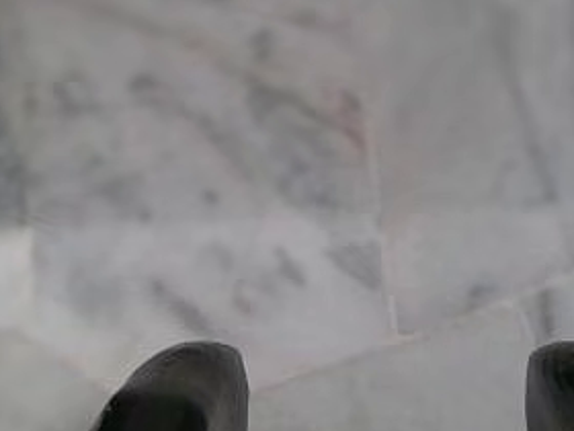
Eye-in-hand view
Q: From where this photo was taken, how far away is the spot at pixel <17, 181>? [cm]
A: Around 82.8 centimeters
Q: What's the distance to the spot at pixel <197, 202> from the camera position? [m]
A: Around 0.770 meters
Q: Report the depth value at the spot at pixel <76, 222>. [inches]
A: Around 31.4 inches
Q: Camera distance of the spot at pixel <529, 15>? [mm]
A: Around 754 millimeters
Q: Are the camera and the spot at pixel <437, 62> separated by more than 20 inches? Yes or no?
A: Yes
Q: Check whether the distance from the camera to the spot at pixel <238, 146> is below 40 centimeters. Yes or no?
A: No
